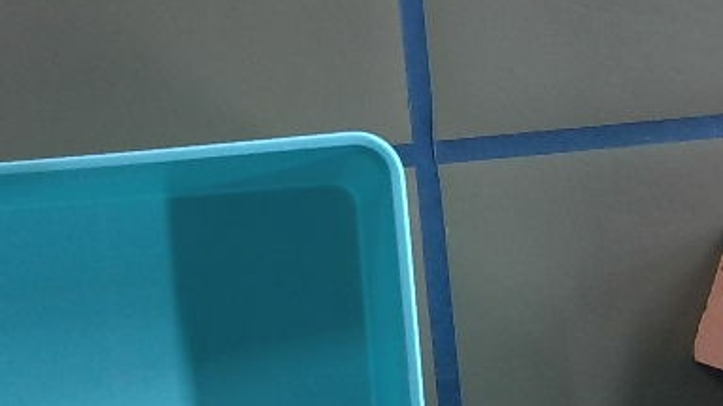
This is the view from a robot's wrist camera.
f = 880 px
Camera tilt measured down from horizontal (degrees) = 87
